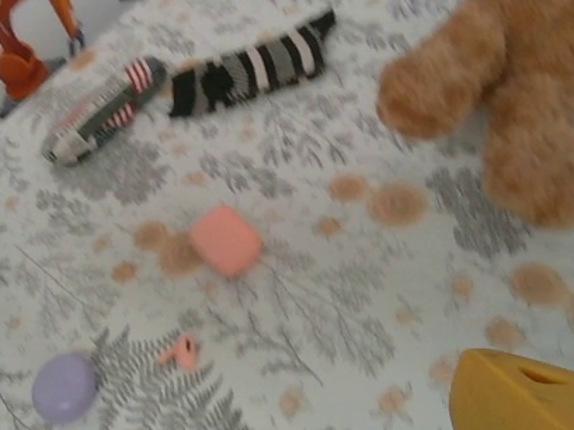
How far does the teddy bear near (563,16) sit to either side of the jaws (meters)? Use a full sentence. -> The left-right offset of the teddy bear near (563,16) with respect to the end effector is 0.237 meters right.
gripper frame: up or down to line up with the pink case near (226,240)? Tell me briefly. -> Go down.
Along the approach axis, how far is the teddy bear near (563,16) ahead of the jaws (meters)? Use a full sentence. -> Along the gripper's pointing direction, the teddy bear near (563,16) lies ahead of the fingertips by 0.314 meters.
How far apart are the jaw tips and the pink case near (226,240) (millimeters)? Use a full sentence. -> The pink case near (226,240) lies roughly 333 millimeters from the fingertips.
